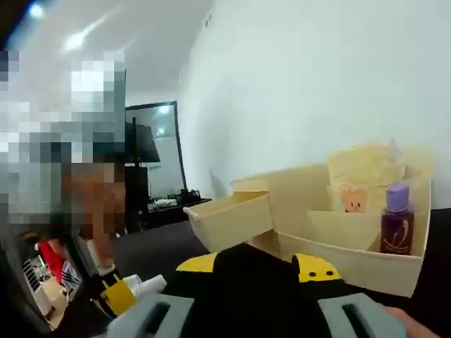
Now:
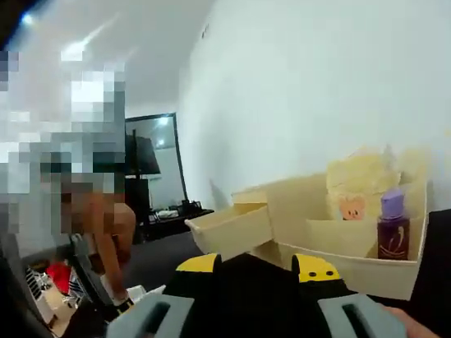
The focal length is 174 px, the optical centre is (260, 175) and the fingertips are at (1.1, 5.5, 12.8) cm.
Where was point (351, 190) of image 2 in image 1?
[354, 181]
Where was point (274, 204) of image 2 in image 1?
[275, 193]
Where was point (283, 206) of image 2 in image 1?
[284, 195]
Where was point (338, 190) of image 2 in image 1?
[340, 181]
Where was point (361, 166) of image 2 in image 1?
[364, 157]
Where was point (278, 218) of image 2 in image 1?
[279, 207]
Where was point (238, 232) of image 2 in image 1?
[237, 220]
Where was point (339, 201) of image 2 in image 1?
[342, 192]
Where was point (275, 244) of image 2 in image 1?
[275, 234]
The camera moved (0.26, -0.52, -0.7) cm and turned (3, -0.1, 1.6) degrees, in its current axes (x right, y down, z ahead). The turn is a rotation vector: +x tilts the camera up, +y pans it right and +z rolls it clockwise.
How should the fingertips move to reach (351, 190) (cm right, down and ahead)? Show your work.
Match in image 1: (354, 181)
Lens distortion: too large to triangulate
Depth by eye: about 23.7 cm
Right of the camera: about 13.8 cm
Down from the camera: about 2.3 cm
From the fingertips = (right, down, depth) - fingertips = (13.8, 2.3, 23.7) - (1.1, 5.5, 12.8) = (12.7, -3.2, 10.9) cm
Between the fingers? no
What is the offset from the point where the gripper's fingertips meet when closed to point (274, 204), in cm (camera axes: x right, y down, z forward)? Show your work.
Match in image 1: (275, 193)
Lens distortion: small
Without the rotation = (275, 193) rotated by (-3, 0.1, -1.6) degrees = (276, 202)
Disparity in x = 276 - 274 = 2 px, too small to triangulate
Depth by eye: about 26.9 cm
Right of the camera = (x - centre x) * depth / focal length = (274 - 260) * 26.9 / 174 = 2.2 cm
Down from the camera = (y - centre y) * depth / focal length = (204 - 175) * 26.9 / 174 = 4.5 cm
From the fingertips = (right, down, depth) - fingertips = (2.2, 4.5, 26.9) - (1.1, 5.5, 12.8) = (1.1, -1.0, 14.1) cm
Between the fingers? no
